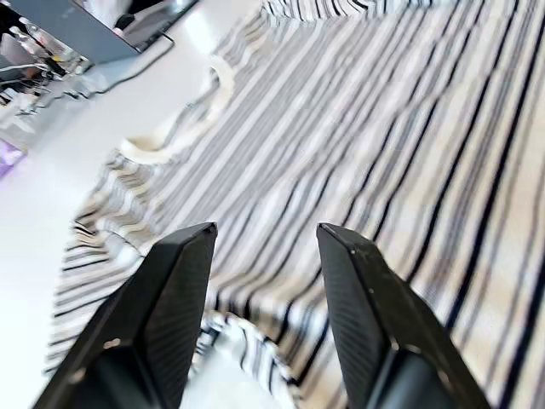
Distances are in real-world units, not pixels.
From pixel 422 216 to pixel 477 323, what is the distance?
0.189ft

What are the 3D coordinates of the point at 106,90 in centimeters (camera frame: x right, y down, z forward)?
(-31.5, -23.9, 48.3)

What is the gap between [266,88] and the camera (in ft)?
0.949

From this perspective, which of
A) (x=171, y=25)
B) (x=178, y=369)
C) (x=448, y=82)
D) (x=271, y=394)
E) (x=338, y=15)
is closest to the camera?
(x=178, y=369)

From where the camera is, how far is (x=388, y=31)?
10.07 inches

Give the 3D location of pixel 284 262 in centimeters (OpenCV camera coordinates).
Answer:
(0.7, 2.9, 16.8)

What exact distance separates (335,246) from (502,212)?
110 mm

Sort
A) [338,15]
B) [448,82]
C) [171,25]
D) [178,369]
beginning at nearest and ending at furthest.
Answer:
[178,369]
[448,82]
[338,15]
[171,25]

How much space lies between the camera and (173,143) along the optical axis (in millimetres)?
294

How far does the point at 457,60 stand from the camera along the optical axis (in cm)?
19.8

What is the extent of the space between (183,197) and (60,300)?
0.132 m

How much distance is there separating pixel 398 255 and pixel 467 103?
0.120 meters

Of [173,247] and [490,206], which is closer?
[173,247]

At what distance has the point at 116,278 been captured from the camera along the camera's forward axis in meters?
0.206

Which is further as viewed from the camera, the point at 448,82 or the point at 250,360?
the point at 448,82

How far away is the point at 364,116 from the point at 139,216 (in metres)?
0.224

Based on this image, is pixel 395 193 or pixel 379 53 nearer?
pixel 395 193

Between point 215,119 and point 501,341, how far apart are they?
0.294 m

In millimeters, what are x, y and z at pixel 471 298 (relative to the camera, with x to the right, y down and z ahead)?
(90, 37, 118)

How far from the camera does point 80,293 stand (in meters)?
0.211

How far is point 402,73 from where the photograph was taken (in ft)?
0.711

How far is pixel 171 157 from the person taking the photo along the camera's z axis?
0.935 feet

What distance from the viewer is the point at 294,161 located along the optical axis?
21.3 cm
